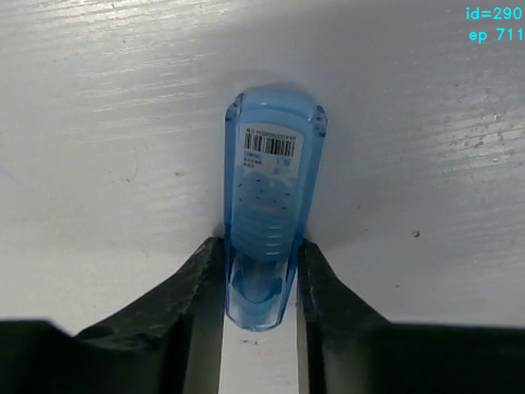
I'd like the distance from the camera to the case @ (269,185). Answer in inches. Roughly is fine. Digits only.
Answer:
5
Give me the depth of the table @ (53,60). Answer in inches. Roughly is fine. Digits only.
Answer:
5
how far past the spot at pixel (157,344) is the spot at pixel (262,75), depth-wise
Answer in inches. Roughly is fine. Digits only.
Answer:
2
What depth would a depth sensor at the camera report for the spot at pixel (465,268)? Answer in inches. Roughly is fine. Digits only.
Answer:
6
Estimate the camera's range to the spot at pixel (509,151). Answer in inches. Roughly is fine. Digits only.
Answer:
5
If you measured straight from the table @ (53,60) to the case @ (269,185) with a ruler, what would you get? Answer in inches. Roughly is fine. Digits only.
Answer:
3
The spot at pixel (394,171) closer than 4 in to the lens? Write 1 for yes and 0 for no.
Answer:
0
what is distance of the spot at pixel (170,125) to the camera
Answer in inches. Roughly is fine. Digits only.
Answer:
5
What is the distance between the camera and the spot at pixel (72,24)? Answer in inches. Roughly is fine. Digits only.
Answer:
5
